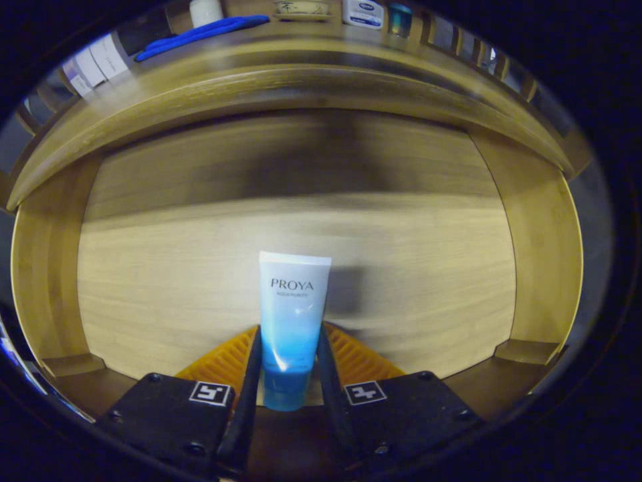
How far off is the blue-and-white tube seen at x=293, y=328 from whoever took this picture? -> 11.6 centimetres
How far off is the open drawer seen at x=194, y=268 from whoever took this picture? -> 14.9 centimetres
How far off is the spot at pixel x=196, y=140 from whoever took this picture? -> 16.4 centimetres
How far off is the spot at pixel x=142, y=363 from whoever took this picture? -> 12.0 centimetres
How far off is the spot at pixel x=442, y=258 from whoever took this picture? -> 16.9 centimetres
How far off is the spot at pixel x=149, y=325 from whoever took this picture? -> 13.2 centimetres
